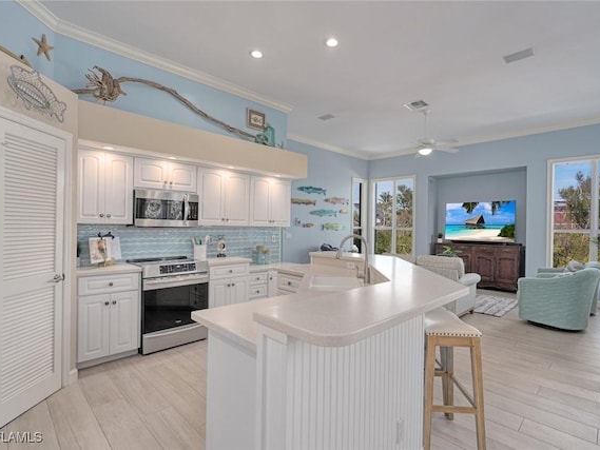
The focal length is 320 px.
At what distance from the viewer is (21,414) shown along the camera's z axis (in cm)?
229

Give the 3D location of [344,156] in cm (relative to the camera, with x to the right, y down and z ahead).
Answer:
(110, -170, 786)

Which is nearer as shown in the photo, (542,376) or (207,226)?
(542,376)

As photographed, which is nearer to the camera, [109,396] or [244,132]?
[109,396]

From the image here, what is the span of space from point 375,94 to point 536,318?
12.4 ft

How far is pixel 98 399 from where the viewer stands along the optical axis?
2.49 m

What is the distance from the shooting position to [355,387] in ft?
4.30

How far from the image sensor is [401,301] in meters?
1.37

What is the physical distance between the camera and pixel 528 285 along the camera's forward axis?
433 cm

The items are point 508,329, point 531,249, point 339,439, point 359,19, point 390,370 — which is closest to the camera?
point 339,439

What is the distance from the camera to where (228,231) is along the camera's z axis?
4.66 metres

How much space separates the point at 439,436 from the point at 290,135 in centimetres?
563

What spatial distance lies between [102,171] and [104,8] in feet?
4.70

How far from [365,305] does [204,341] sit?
9.85ft

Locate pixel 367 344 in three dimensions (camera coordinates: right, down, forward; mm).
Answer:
(289, 508, 1358)

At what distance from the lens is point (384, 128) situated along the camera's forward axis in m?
5.99

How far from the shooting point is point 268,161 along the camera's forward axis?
175 inches

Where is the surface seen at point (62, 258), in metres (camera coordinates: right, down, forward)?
(-1.93, 0.27, 2.65)

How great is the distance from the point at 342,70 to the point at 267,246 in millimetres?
2805

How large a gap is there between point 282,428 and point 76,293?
2.61 m

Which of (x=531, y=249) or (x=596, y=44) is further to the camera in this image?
(x=531, y=249)

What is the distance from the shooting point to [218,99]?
4227 mm

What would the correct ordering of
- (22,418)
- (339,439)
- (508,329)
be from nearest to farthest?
1. (339,439)
2. (22,418)
3. (508,329)
